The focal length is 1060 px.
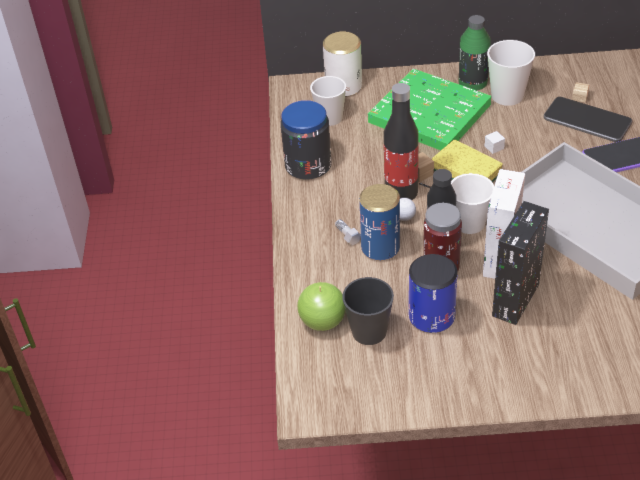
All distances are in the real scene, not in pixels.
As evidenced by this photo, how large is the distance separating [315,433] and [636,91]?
39.21 inches

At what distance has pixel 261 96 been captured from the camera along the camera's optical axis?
353.4 cm

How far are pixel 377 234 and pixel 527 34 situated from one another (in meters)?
0.825

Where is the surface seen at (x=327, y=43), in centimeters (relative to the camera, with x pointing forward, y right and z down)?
(205.5, 1.5, -38.1)

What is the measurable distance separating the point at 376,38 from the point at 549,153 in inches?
23.10

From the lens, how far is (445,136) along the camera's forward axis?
6.472ft

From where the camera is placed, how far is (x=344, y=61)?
204.7cm

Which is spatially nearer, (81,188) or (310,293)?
(310,293)

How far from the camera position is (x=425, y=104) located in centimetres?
204.3

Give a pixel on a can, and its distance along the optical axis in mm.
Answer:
(432, 293), 1603 mm

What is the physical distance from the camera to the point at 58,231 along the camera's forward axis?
291.0cm

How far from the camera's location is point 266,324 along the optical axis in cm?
283.0

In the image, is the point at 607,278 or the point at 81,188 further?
the point at 81,188

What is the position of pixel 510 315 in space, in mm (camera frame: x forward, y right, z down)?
(1665, 299, 119)

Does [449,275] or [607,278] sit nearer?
[449,275]

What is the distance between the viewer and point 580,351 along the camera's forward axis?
5.352 feet

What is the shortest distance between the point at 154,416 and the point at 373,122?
1.032 metres

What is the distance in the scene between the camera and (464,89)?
206.9 cm
